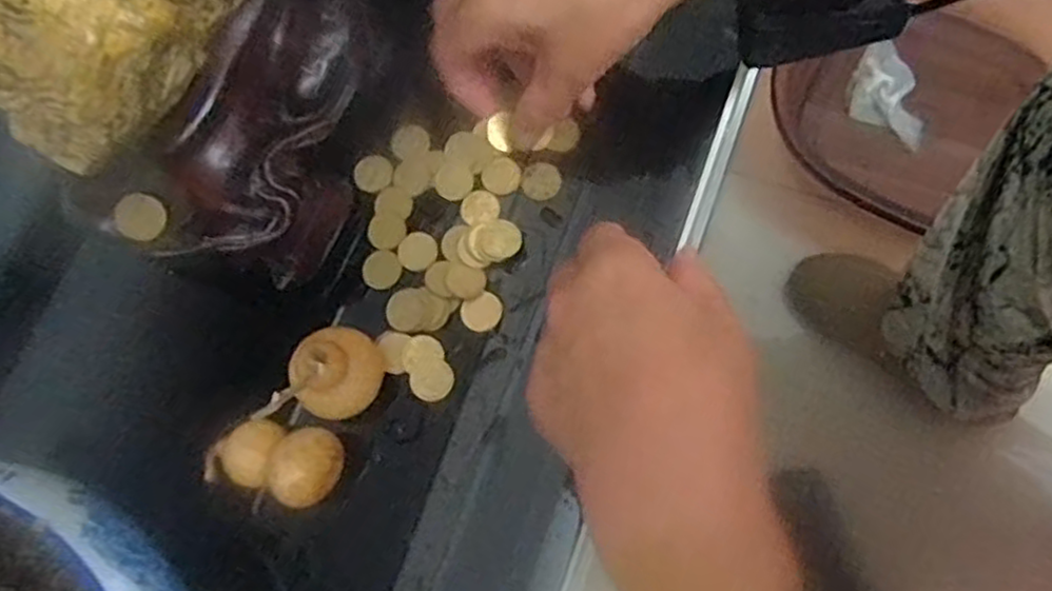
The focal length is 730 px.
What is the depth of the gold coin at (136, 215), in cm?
32.7
